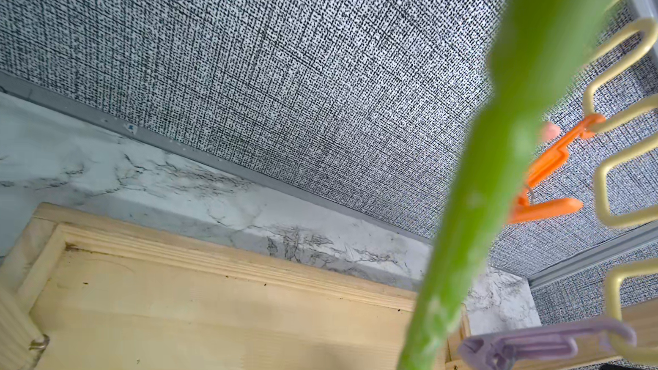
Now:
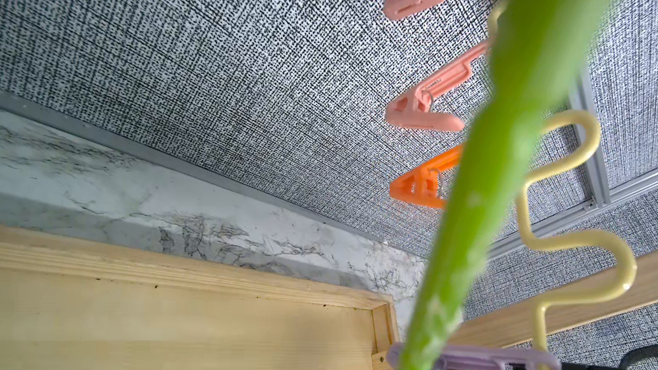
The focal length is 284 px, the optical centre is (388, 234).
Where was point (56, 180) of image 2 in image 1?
[202, 201]
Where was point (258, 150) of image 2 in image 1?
[341, 169]
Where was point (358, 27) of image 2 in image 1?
[428, 48]
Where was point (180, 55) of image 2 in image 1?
[284, 96]
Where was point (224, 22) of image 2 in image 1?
[317, 64]
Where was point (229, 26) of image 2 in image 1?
[321, 67]
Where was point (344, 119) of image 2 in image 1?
[416, 133]
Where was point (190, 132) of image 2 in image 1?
[289, 158]
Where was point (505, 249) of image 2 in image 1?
[595, 260]
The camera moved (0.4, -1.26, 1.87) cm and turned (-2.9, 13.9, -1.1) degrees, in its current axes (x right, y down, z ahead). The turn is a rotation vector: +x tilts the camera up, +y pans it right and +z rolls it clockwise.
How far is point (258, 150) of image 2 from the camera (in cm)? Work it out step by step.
In image 1: (341, 169)
Lens distortion: small
Corrected for the turn = (341, 169) rotated by (2.9, -13.9, 1.1) degrees = (266, 146)
Parallax in x = 266 − 258 = 8 px, too small to triangulate
Estimated depth ≈ 44.1 cm
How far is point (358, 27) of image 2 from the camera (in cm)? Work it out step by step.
In image 1: (428, 48)
Lens distortion: small, but non-square pixels can throw off triangulation
Estimated depth ≈ 33.5 cm
